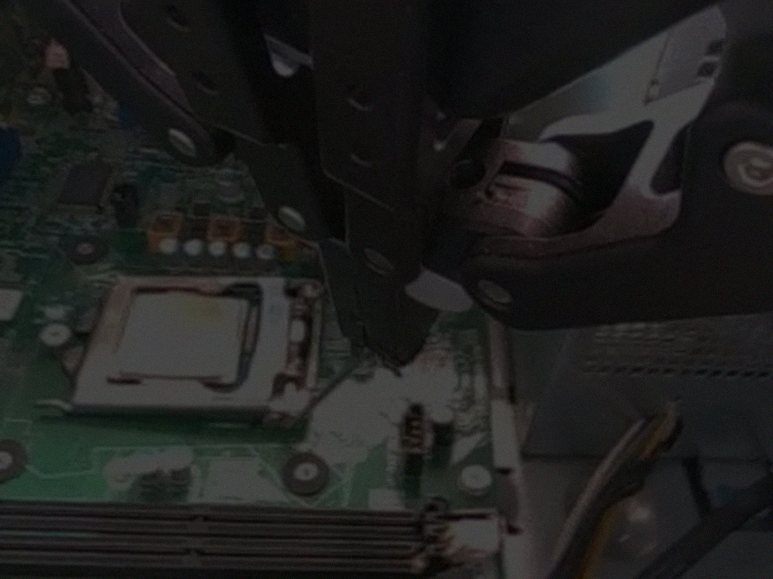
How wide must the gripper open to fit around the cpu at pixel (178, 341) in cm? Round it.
About 4 cm.
